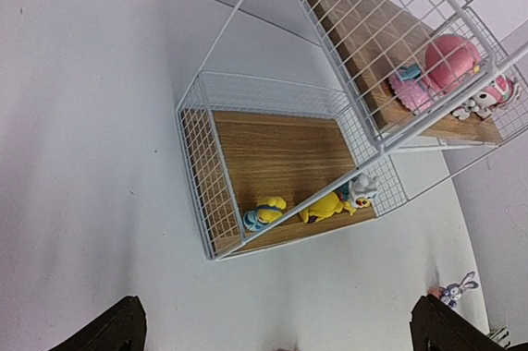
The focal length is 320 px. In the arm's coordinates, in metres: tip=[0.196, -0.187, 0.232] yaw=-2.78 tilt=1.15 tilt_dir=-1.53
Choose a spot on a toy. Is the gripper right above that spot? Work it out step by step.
Toy: pixel (268, 209)
Going straight down, the gripper lands at: (138, 325)
Offset right in the image ≈ 0.102 m
Offset up in the image ≈ 0.131 m
Image right, in the arm's axes = (cos(yaw), sin(yaw)) = (cos(-2.78), sin(-2.78)) = (-0.935, -0.354)
Image up, in the arm's axes = (-sin(yaw), cos(yaw)) = (0.354, -0.935)
Move = offset right × image right + offset up × image up = 0.102 × (-0.935, -0.354) + 0.131 × (0.354, -0.935) = (-0.049, -0.159) m
Goal = tip + move = (0.196, -0.187) + (-0.049, -0.159) = (0.147, -0.346) m
Length of the move = √((-0.049)² + (-0.159)²) = 0.166 m
Lined up (within 0.02 m)? 0.166 ≥ 0.02, so no
